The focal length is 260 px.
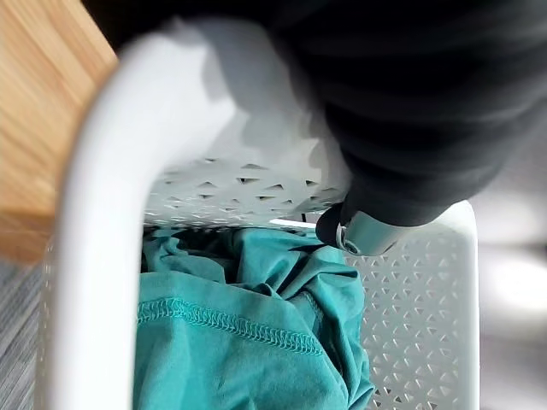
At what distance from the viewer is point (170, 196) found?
98 millimetres

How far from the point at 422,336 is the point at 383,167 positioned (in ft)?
0.578

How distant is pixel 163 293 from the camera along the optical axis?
0.132 meters

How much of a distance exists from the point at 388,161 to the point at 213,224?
0.120 metres

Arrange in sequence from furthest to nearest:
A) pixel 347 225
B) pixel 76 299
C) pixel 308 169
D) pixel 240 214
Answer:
pixel 240 214
pixel 347 225
pixel 308 169
pixel 76 299

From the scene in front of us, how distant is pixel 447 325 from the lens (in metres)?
0.181

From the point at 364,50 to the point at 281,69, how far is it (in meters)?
0.019

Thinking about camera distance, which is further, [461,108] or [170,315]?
[170,315]

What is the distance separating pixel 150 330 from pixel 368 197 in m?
0.112

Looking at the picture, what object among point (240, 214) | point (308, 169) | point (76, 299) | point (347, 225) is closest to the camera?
point (76, 299)

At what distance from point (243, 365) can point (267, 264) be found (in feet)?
0.189

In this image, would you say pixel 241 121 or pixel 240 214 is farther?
pixel 240 214

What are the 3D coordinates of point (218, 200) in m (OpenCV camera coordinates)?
(-0.025, -0.005, 0.104)

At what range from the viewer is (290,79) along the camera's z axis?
6.2 centimetres

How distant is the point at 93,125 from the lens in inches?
1.78

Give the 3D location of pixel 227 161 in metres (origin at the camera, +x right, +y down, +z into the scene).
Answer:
(-0.014, -0.014, 0.069)

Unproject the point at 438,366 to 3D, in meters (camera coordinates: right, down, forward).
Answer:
(0.112, 0.108, 0.180)

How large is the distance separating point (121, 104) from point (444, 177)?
7.1 centimetres

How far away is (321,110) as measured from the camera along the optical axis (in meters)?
0.067

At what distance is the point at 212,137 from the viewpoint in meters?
0.062

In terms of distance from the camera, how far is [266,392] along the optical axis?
12.3cm

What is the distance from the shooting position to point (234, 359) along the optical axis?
0.125m

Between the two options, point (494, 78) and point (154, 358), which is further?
point (154, 358)
